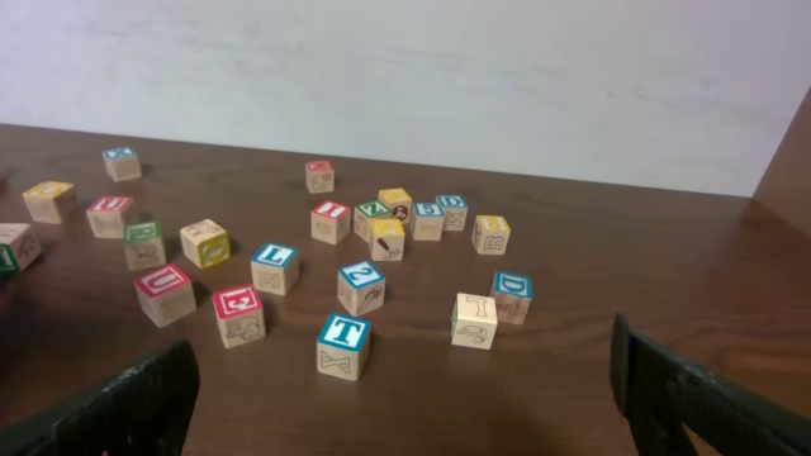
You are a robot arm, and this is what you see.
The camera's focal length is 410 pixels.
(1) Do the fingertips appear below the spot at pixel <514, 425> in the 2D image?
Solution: No.
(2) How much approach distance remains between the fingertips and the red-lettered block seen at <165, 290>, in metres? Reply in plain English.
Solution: Roughly 0.18 m ahead of the tips.
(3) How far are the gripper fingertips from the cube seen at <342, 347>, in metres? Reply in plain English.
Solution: 0.19 m from the fingertips.
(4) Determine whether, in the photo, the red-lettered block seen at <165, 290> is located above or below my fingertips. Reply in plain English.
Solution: The red-lettered block seen at <165, 290> appears above the fingertips in the photo.
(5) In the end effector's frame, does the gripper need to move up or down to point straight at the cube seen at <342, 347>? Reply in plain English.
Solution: In the end effector's frame, the vertical direction toward the cube seen at <342, 347> is down.
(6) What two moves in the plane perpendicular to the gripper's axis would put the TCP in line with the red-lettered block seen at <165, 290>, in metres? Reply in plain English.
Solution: It's 0.17 m to the left and 0.10 m down.
